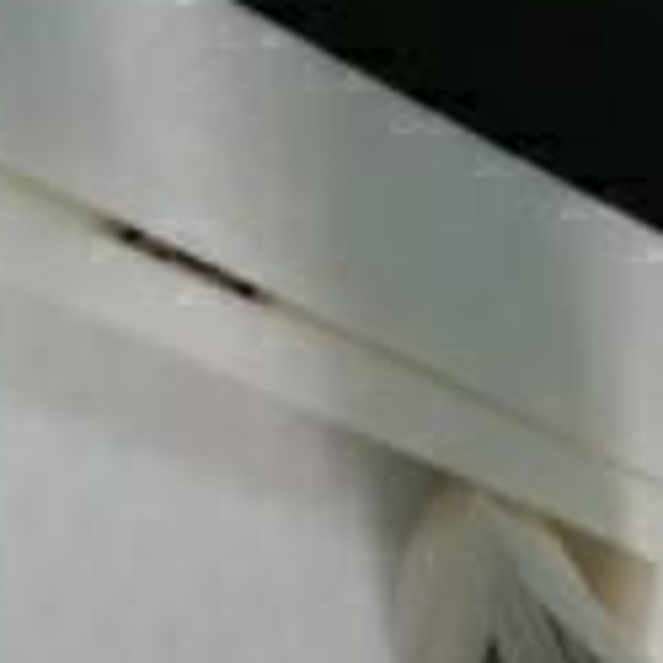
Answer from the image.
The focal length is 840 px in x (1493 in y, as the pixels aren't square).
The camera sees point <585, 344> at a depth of 119 mm.
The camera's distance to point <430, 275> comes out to 119 mm.
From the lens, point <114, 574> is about 147 mm away.
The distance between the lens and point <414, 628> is 123 mm.
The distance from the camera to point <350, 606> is 148 mm.
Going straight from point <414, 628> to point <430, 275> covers 30 mm.
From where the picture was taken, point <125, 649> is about 148 mm away.
